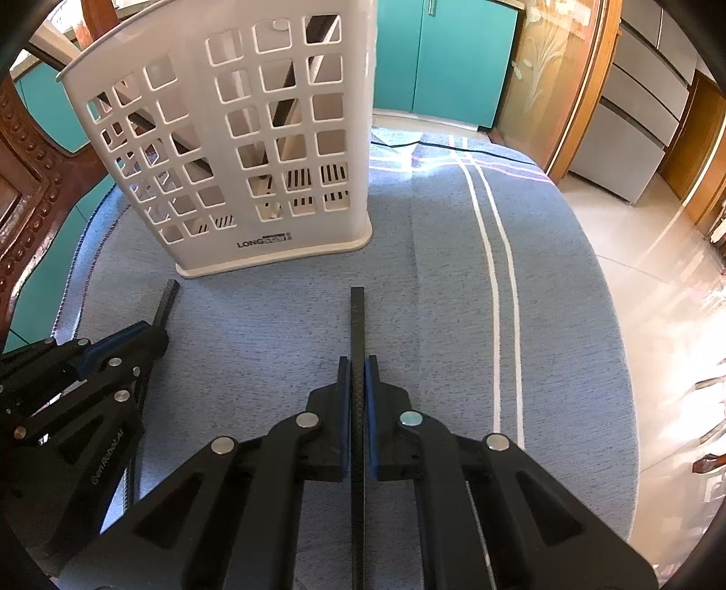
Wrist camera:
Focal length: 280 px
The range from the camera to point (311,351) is 129 mm.
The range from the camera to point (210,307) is 140 mm.
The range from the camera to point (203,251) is 147 mm.
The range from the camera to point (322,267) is 154 mm.
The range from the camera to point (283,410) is 114 mm.
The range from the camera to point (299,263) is 156 mm.
